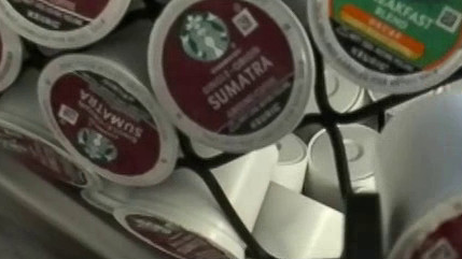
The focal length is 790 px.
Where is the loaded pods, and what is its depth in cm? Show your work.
Location: (234, 65)
Opposite edges: (148, 67), (313, 67)
Size in pixels = 313 - 148 = 165 px
Actual size ≈ 4.8 cm
Distance = focal length · actual size / size in pixels = 790 · 4.8 / 165 = 23.0 cm
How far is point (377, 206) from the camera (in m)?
0.153
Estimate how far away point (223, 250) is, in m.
0.258
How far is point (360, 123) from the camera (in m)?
0.233
